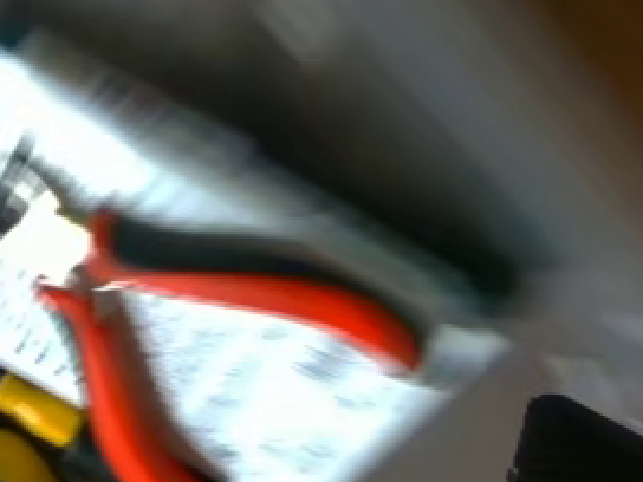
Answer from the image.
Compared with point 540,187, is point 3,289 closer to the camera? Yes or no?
yes
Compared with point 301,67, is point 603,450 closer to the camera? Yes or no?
yes
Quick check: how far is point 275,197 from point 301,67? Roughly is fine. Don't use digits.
four centimetres
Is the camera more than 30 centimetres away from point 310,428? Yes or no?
no
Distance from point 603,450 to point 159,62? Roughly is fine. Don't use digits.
fourteen centimetres
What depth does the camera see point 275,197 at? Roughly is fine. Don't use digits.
nineteen centimetres
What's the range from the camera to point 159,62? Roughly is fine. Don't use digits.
twenty centimetres
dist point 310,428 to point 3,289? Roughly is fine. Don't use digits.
nine centimetres
